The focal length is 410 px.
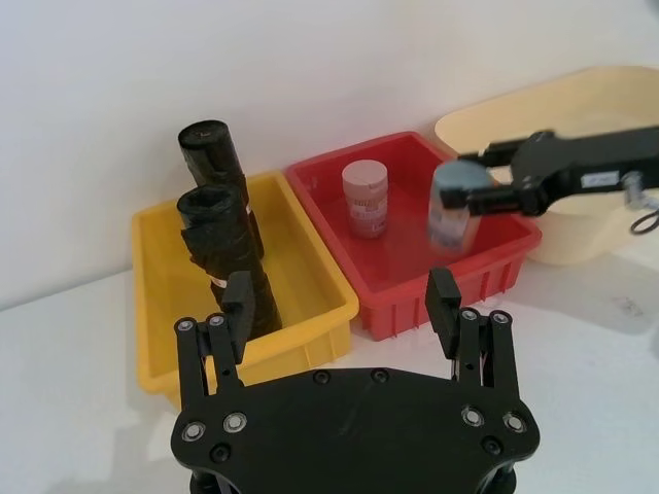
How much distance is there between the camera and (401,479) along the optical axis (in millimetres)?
95

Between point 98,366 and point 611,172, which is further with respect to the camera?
point 98,366

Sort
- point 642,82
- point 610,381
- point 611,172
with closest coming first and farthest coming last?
1. point 611,172
2. point 610,381
3. point 642,82

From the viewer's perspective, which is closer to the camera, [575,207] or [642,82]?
[575,207]

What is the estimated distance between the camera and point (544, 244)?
40.4 cm

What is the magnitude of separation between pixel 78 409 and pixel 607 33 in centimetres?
79.6

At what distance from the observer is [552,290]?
16.11 inches

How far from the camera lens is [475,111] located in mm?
568

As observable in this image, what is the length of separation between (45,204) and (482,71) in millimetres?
541

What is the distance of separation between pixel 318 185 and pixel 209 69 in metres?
0.19

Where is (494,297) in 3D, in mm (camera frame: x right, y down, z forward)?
(168, 52, 409)

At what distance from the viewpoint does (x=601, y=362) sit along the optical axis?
0.35 metres

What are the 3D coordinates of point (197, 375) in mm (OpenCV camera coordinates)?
(-44, 43, 136)

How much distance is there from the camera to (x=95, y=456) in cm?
32.9

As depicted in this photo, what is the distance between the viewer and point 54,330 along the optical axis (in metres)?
0.42

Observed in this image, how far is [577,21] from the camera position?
21.31 inches

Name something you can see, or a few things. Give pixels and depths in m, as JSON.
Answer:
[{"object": "bag", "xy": [228, 253], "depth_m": 0.307}]

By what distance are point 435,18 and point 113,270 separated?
48.0 centimetres
